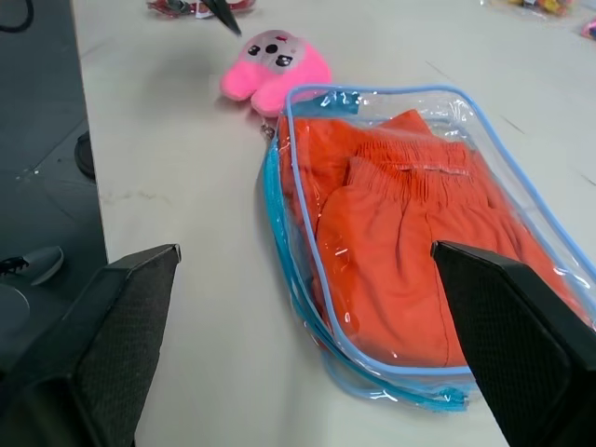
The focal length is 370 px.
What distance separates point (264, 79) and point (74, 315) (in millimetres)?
299

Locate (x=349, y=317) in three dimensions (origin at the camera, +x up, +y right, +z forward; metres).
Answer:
(-0.048, 0.030, 0.192)

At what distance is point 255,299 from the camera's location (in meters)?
0.225

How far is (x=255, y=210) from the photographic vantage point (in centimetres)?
27.1

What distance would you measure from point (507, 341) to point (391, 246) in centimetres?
15.7

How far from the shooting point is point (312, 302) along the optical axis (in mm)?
207

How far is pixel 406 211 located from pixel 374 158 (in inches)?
2.05

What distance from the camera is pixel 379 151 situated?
280 mm

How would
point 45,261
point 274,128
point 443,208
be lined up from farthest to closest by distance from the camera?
1. point 45,261
2. point 274,128
3. point 443,208

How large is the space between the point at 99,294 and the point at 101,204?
0.234m

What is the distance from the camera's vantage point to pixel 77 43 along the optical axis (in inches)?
16.69

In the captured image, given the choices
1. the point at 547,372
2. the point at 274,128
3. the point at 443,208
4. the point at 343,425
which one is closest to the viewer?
the point at 547,372

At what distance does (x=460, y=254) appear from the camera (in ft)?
0.291

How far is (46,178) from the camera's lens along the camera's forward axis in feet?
3.378

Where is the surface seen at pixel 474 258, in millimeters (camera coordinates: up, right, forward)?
(-7, 41, 82)

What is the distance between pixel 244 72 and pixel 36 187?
95.1 cm

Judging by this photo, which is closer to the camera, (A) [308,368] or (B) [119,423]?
(B) [119,423]

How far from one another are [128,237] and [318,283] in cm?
14.1

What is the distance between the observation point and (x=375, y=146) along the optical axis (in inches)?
11.12

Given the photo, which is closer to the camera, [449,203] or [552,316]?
[552,316]

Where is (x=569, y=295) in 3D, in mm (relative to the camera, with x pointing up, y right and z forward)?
(-43, 172, 224)

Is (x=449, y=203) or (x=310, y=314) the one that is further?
(x=449, y=203)

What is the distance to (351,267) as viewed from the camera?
21.0cm
